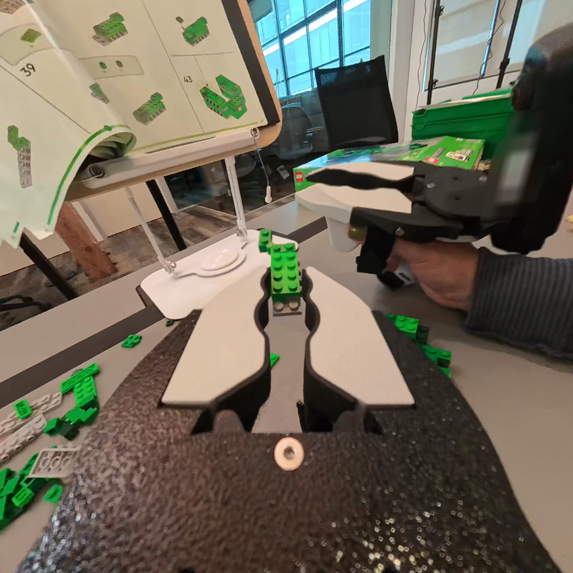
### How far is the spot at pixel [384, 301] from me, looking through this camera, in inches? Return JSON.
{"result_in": 10.0}

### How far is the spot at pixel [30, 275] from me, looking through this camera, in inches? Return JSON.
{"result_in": 98.7}

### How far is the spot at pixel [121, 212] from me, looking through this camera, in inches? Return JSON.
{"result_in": 122.8}

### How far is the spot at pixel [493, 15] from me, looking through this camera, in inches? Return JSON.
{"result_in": 107.2}

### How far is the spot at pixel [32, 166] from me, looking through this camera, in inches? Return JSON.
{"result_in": 7.1}

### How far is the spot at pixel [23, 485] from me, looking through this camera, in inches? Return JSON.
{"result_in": 6.3}

